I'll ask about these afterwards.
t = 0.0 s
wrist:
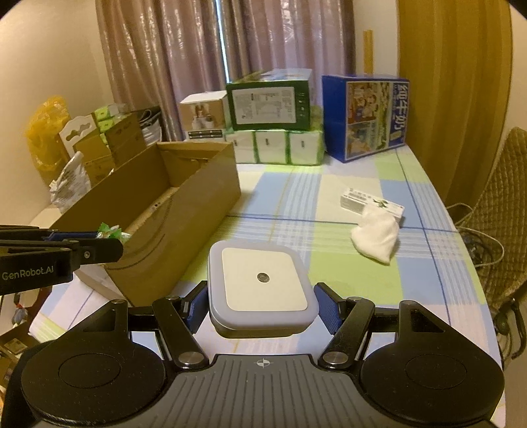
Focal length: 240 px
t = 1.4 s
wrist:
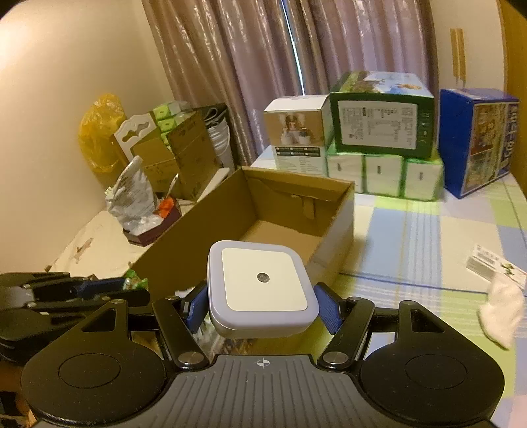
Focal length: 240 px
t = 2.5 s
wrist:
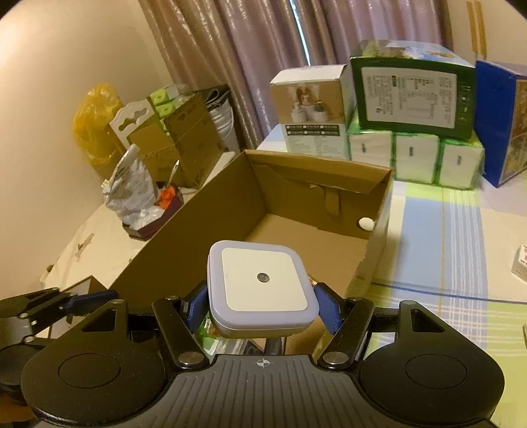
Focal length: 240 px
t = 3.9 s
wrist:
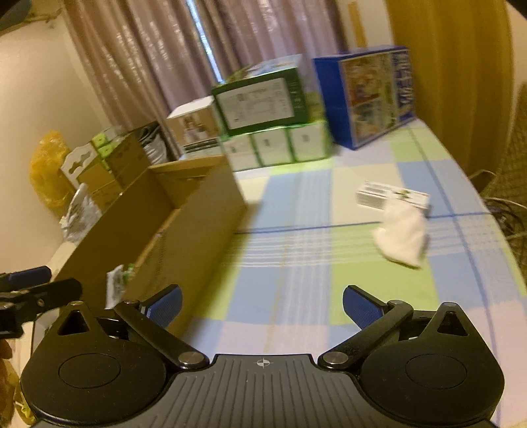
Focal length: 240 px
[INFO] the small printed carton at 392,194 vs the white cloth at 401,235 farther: small printed carton
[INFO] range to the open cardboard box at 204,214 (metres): 0.373
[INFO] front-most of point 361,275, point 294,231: point 361,275
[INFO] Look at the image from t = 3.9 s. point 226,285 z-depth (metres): 0.382
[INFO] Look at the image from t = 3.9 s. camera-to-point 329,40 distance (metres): 1.103
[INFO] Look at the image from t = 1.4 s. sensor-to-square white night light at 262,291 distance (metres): 0.115
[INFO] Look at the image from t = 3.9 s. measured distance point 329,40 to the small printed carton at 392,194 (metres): 1.283
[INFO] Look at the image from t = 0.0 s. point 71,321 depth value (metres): 0.315
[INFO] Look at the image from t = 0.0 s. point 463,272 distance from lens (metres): 0.322
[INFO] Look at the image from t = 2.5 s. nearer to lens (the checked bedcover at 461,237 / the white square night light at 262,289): white square night light
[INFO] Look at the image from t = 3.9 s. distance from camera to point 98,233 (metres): 0.397
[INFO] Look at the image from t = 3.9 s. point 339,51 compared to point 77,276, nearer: point 77,276
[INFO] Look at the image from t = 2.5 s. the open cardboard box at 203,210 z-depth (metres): 0.319
